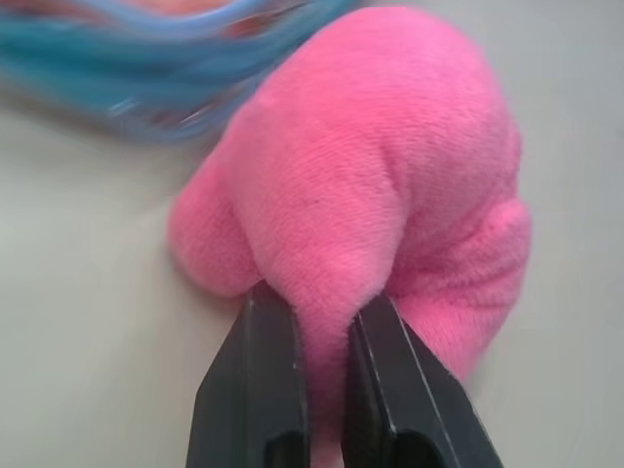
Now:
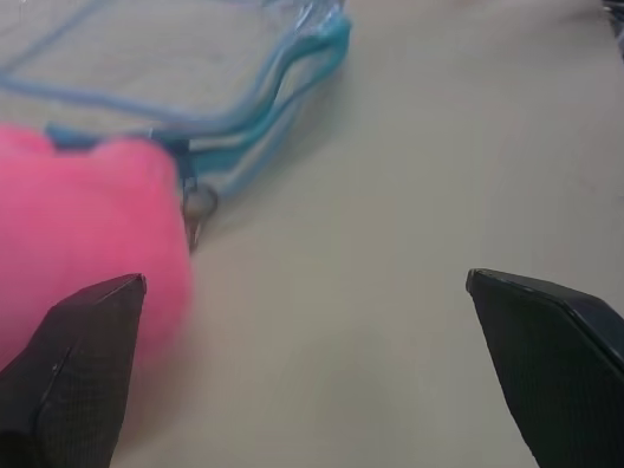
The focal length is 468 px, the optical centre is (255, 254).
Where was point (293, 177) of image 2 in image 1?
hidden
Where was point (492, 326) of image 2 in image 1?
on the gripper
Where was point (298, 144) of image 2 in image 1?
hidden
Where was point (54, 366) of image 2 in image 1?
on the gripper
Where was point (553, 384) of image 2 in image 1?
on the gripper
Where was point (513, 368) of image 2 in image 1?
on the gripper
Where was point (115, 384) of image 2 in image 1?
on the gripper
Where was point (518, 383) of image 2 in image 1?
on the gripper
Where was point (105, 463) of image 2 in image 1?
on the gripper
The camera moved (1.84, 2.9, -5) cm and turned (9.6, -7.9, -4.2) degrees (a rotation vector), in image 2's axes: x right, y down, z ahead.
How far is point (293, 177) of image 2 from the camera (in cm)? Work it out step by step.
In image 1: hidden, so can't triangulate
Depth by eye ≈ 19.8 cm
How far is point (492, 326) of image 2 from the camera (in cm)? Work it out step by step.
In image 1: it moves with the camera, so can't triangulate
Depth by eye ≈ 9.1 cm
